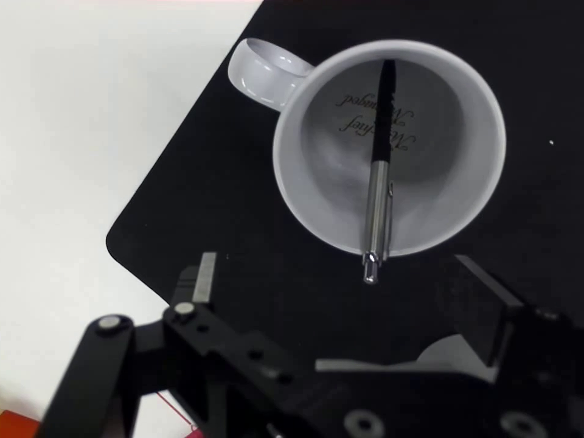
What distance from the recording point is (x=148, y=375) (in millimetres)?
108

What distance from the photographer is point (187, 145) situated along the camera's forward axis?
28.6cm

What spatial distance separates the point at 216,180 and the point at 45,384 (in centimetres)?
32.4

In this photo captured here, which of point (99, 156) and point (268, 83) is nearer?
point (268, 83)

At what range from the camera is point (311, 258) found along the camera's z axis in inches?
12.03

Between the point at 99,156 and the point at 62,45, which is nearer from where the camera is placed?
the point at 62,45

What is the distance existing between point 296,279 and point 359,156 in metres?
0.106

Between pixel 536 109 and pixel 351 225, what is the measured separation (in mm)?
132

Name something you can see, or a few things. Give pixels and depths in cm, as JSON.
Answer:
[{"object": "silver pen", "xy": [388, 243], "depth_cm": 18.4}, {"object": "black mat", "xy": [205, 182], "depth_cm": 29.6}]

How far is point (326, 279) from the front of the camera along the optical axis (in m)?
0.310

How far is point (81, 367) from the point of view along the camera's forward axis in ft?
0.293

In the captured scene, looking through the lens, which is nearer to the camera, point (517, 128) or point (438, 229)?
point (438, 229)

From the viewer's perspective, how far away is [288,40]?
0.250m

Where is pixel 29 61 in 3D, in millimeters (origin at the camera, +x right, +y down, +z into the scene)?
(-188, -113, 280)

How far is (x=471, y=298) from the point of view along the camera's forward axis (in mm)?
146

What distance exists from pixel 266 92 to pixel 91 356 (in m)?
0.132

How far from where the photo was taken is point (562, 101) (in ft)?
0.801

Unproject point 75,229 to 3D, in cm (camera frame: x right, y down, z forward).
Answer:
(-18.2, 0.9, 33.3)
